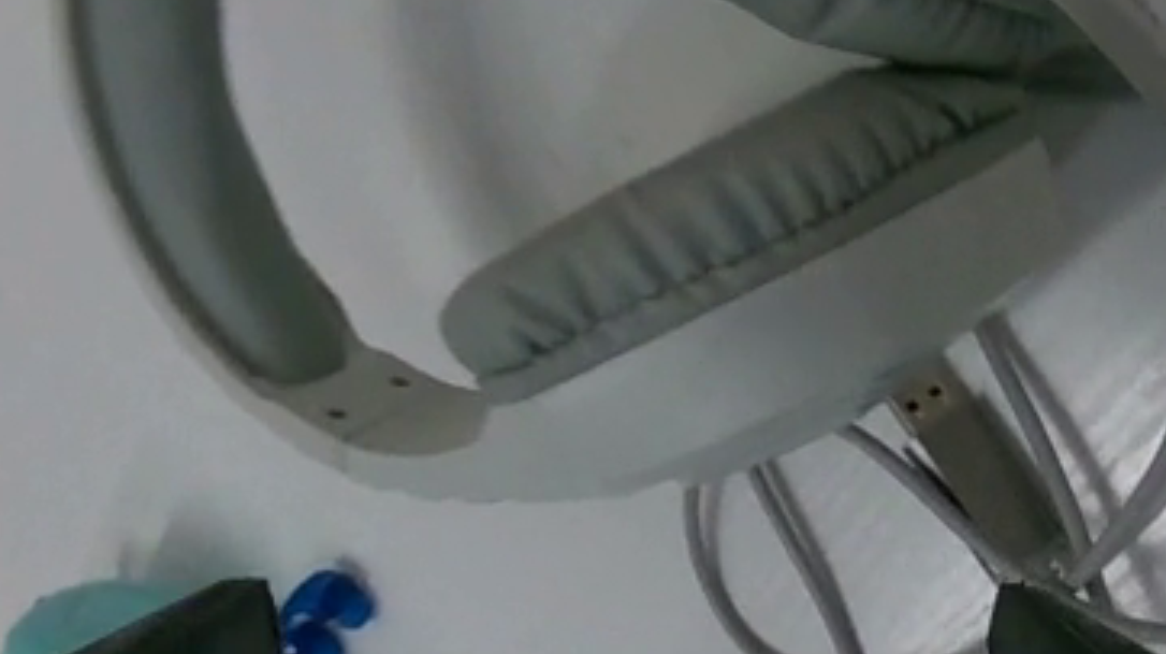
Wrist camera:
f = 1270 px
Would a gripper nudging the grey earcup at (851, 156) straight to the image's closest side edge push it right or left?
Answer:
Right
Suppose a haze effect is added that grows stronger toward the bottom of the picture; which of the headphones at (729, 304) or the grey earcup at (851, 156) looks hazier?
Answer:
The headphones
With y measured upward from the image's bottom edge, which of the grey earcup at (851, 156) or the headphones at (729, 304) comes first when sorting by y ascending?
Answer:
The headphones
